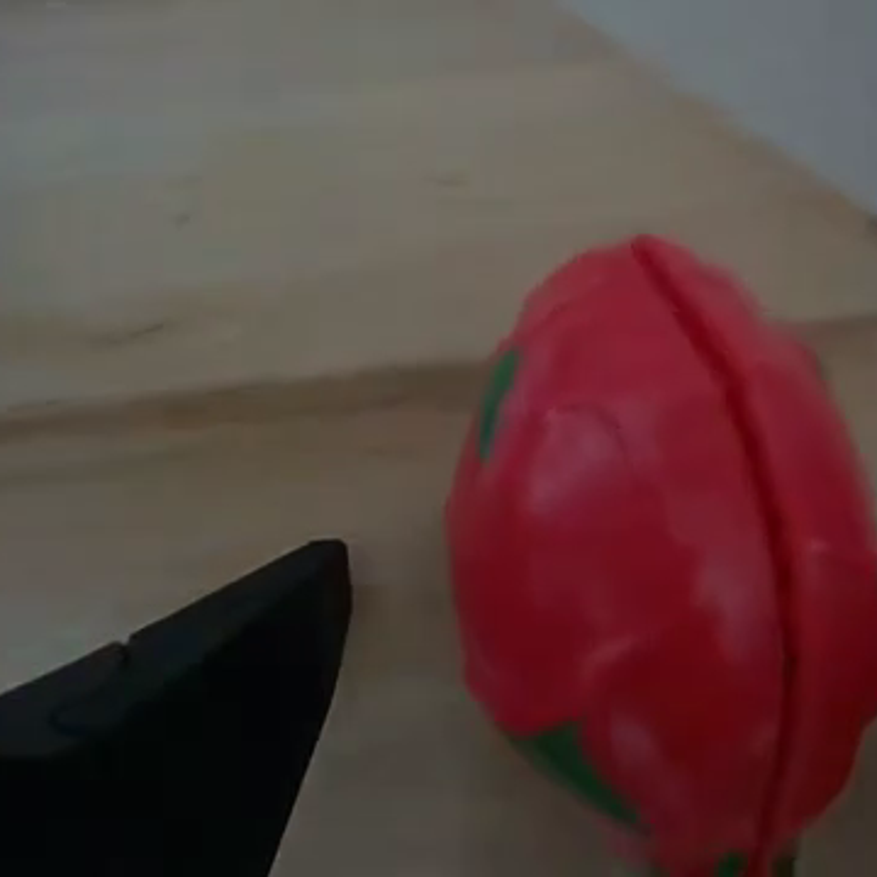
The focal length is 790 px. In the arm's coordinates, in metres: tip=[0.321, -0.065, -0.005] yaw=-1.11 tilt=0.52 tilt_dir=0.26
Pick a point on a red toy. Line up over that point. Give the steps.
Red toy: pixel (680, 632)
Spot straight below the gripper: (631, 582)
Gap right in the picture ≈ -0.002 m
Gap up in the picture ≈ -0.004 m
Picture right, in the arm's axes = (cos(yaw), sin(yaw)) = (cos(-1.11), sin(-1.11)) = (0.445, -0.896)
Picture up, in the arm's axes = (-sin(yaw), cos(yaw)) = (0.896, 0.445)
Move = gap right * picture right + gap up * picture up = -0.002 * (0.445, -0.896) + (-0.004) * (0.896, 0.445) = (-0.004, 0.000) m
New position = tip + move = (0.321, -0.065) + (-0.004, 0.000) = (0.317, -0.065) m
Length of the move = sqrt((-0.004)^2 + 0.000^2) = 0.004 m
Lined up before moving (within 0.02 m)? 0.004 < 0.02, so yes
